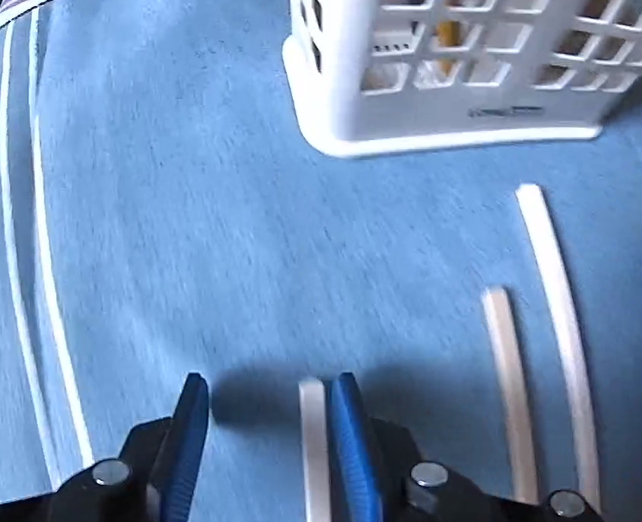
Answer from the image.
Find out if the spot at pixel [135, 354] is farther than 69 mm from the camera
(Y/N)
Y

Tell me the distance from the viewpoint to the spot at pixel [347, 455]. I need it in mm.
98 mm

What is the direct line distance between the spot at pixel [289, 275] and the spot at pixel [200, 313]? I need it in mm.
30 mm

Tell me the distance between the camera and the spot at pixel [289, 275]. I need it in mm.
146 mm

